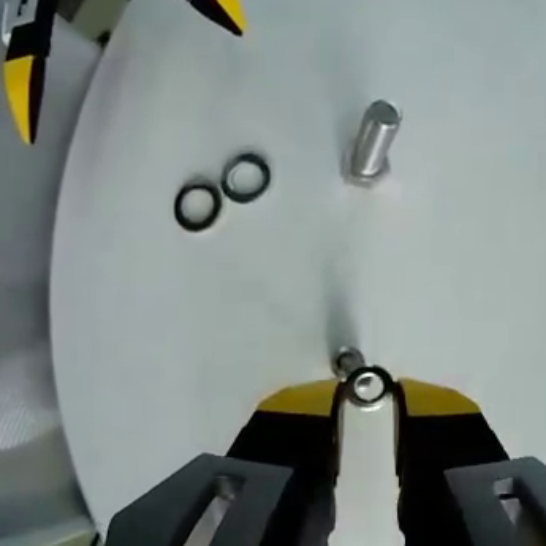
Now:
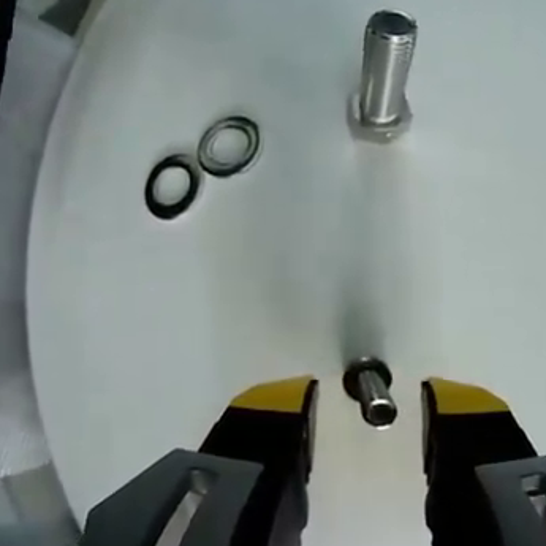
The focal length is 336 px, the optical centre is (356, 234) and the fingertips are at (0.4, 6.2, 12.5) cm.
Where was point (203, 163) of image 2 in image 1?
[225, 189]
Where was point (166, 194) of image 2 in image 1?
[192, 211]
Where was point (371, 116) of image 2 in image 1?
[359, 169]
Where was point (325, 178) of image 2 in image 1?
[320, 213]
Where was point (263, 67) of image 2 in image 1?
[277, 110]
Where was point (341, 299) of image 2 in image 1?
[329, 312]
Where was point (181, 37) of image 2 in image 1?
[203, 68]
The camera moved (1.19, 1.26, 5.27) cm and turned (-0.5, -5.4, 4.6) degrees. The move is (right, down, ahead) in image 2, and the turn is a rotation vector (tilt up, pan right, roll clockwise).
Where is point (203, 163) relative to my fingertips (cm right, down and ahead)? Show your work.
Same point in image 1: (225, 189)
Lens distortion: too large to triangulate
Depth ≈ 15.8 cm
Right of the camera ≈ -7.9 cm
Down from the camera ≈ -3.7 cm
Offset = (right, down, depth) - fingertips = (-7.9, -3.7, 15.8) - (0.4, 6.2, 12.5) = (-8.3, -9.9, 3.3) cm
Would closing now pinch that exact spot? no
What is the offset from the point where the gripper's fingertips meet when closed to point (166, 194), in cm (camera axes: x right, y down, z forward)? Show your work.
Same point in image 1: (192, 211)
Lens distortion: too large to triangulate
Depth ≈ 15.5 cm
Right of the camera ≈ -9.9 cm
Down from the camera ≈ -2.1 cm
Offset = (right, down, depth) - fingertips = (-9.9, -2.1, 15.5) - (0.4, 6.2, 12.5) = (-10.3, -8.3, 3.0) cm
Would closing now pinch that exact spot? no
